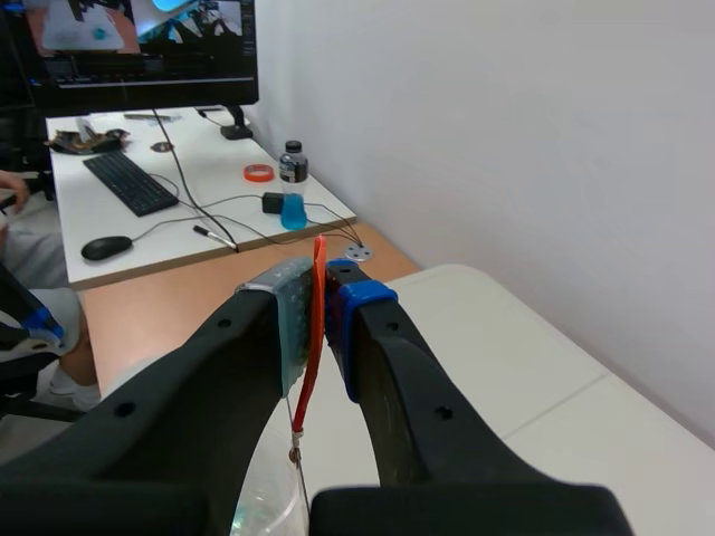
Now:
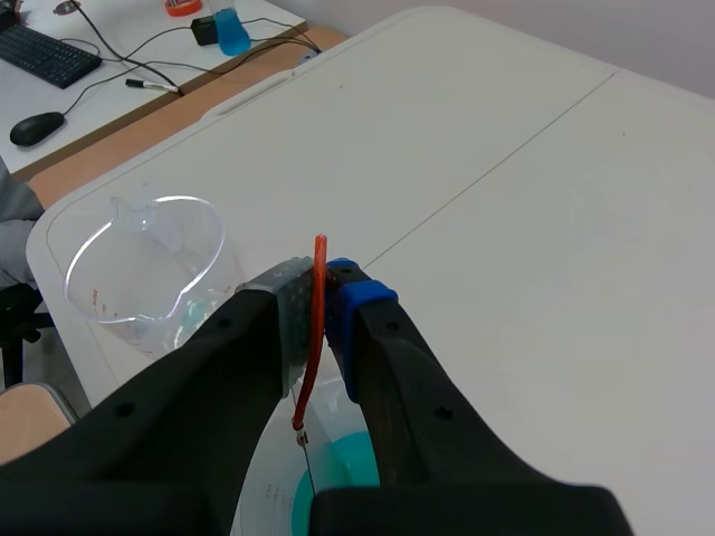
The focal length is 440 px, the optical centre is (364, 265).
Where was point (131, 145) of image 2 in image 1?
[181, 285]
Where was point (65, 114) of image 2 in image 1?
[133, 240]
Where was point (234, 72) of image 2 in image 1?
[287, 245]
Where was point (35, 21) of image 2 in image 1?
[133, 151]
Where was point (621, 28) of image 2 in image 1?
[612, 324]
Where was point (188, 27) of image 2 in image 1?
[259, 196]
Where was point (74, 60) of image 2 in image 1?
[156, 196]
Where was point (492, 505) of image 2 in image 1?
on the gripper
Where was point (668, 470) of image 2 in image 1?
out of view
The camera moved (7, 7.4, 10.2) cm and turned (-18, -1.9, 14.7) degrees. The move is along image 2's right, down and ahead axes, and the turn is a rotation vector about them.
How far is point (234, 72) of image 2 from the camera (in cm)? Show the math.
In image 1: (287, 245)
Lens distortion: small
With the camera's turn undone = (287, 245) rotated by (18, 1.9, -14.7) degrees = (277, 122)
Parallax in y = 122 - 72 = 50 px
Pixels from centre = 122 - 265 = -143 px
Depth = (focal length · move down - pixels from centre · move ahead) / parallax = (440 · 7.4 - (-143) · 10.2) / 50 = (3256 - (-1458.6)) / 50 = 4714.6 / 50 = 94.3 cm
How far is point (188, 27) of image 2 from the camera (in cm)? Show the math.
In image 1: (259, 196)
Lens distortion: small
With the camera's turn undone = (259, 196) rotated by (18, 1.9, -14.7) degrees = (231, 76)
Parallax in y = 76 - 27 = 49 px
Pixels from centre = 76 - 265 = -189 px
Depth = (focal length · move down - pixels from centre · move ahead) / parallax = (440 · 7.4 - (-189) · 10.2) / 49 = (3256 - (-1927.8)) / 49 = 5183.8 / 49 = 105.8 cm
